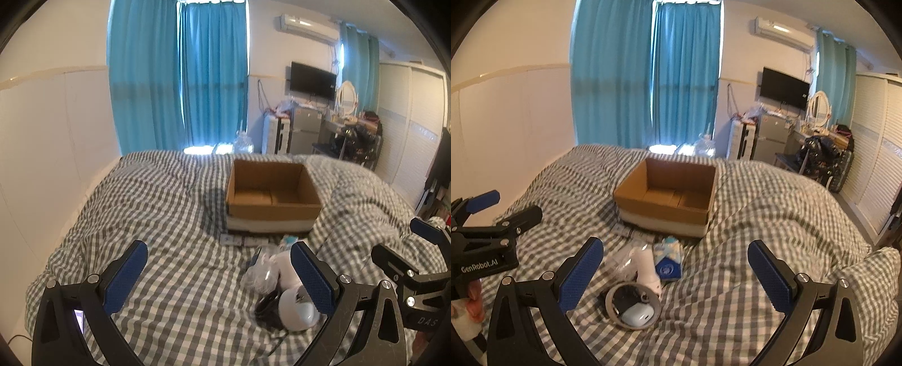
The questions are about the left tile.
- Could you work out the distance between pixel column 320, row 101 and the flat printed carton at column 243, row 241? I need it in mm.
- 2546 mm
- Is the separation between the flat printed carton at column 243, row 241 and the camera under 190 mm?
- no
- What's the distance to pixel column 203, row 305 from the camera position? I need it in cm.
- 20.6 cm
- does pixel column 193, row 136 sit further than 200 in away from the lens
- no
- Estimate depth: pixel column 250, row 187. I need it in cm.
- 54.5 cm
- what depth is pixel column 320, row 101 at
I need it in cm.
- 194.5 cm
